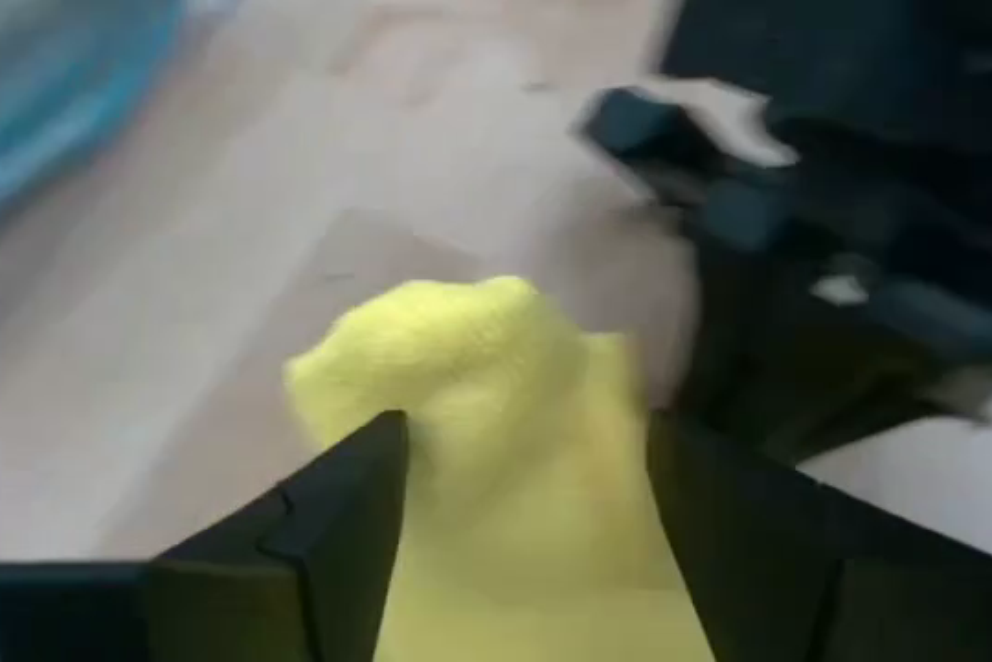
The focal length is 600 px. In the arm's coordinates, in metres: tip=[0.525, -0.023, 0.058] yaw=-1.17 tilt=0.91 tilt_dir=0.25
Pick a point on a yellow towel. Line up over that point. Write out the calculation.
Yellow towel: at (500, 398)
Spot straight below the gripper: (499, 487)
Gap right in the picture: about -0.003 m
Gap up in the picture: about 0.014 m
Picture right, in the arm's axes = (cos(yaw), sin(yaw)) = (cos(-1.17), sin(-1.17)) = (0.390, -0.921)
Picture up, in the arm's axes = (-sin(yaw), cos(yaw)) = (0.921, 0.390)
Move = gap right * picture right + gap up * picture up = -0.003 * (0.390, -0.921) + 0.014 * (0.921, 0.390) = (0.012, 0.008) m
Goal = tip + move = (0.525, -0.023) + (0.012, 0.008) = (0.537, -0.015) m
Distance to move = sqrt(0.012^2 + 0.008^2) = 0.014 m
Already lined up (within 0.02 m)? 0.014 < 0.02, so yes
